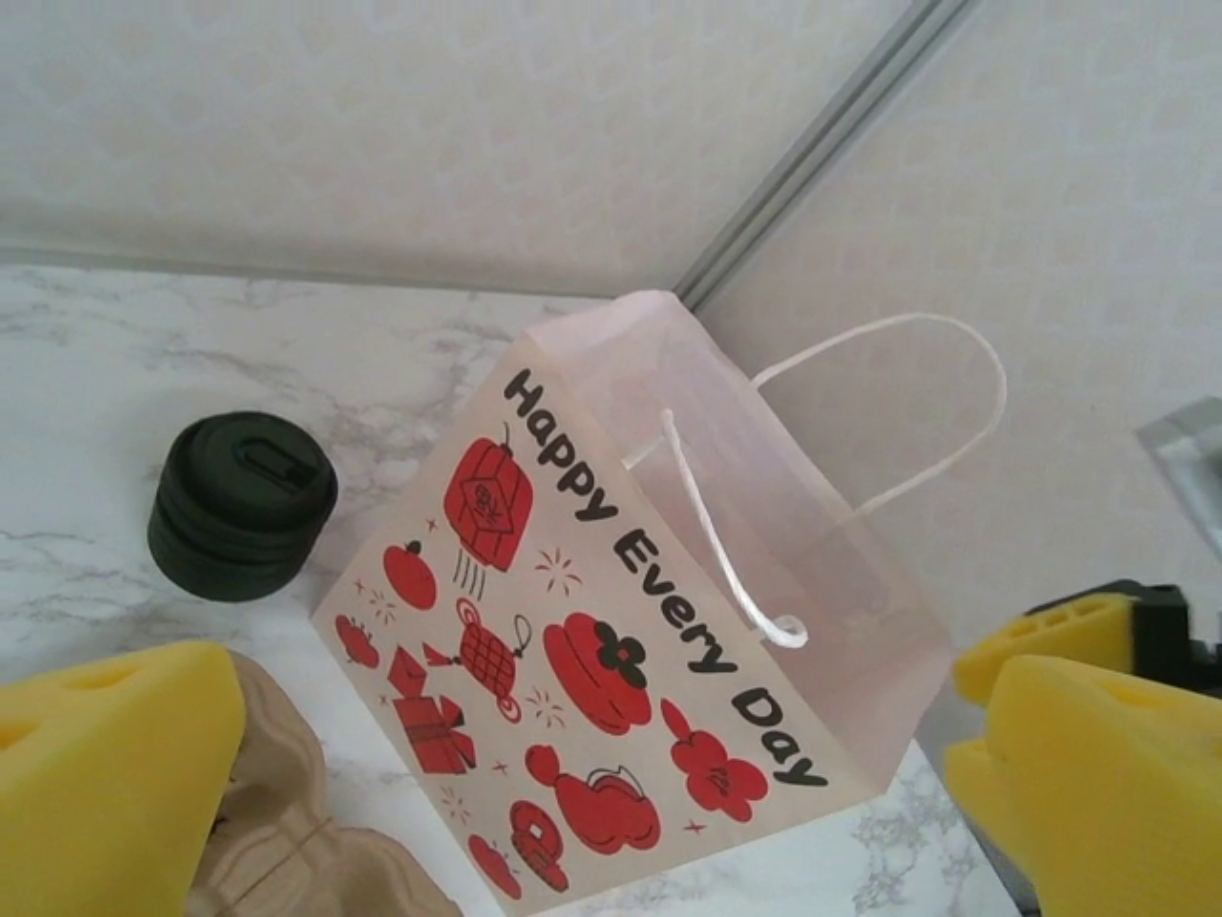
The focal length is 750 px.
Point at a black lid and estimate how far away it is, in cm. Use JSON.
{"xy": [249, 488], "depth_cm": 38.9}
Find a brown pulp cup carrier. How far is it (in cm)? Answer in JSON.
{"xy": [277, 860], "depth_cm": 31.9}
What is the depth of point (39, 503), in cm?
40.4
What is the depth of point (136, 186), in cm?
49.7
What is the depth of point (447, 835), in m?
0.421
